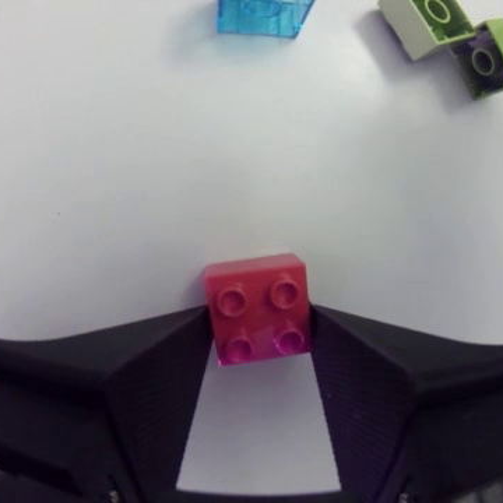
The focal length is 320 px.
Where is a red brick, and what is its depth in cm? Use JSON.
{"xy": [260, 299], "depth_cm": 9.6}
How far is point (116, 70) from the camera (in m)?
0.10
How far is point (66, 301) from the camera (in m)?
0.11
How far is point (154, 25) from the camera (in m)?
0.10
